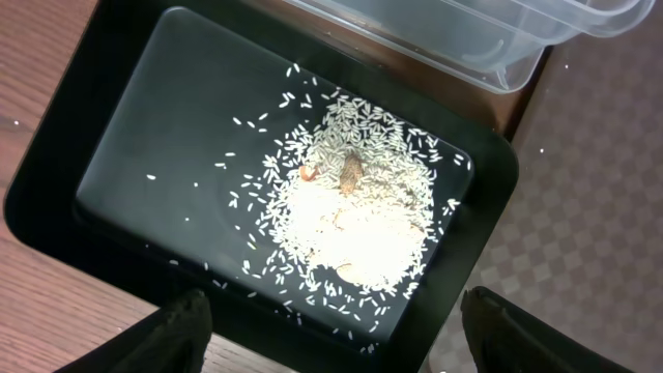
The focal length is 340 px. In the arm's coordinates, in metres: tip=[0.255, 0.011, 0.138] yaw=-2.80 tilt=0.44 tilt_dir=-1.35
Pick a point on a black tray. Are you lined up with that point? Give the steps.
Black tray: at (99, 241)
Going straight down, the gripper lands at: (320, 230)
Offset right in the image ≈ -0.154 m
Offset up in the image ≈ -0.010 m
Image right, in the arm's axes = (cos(yaw), sin(yaw)) = (cos(-2.80), sin(-2.80)) = (-0.942, -0.335)
Image up, in the arm's axes = (-sin(yaw), cos(yaw)) = (0.335, -0.942)
Move = offset right × image right + offset up × image up = -0.154 × (-0.942, -0.335) + (-0.010) × (0.335, -0.942) = (0.142, 0.061) m
Target = tip + move = (0.255, 0.011) + (0.142, 0.061) = (0.397, 0.072) m
Distance to move = √(0.142² + 0.061²) = 0.155 m
Lined up (within 0.02 m)? 0.155 ≥ 0.02, so no
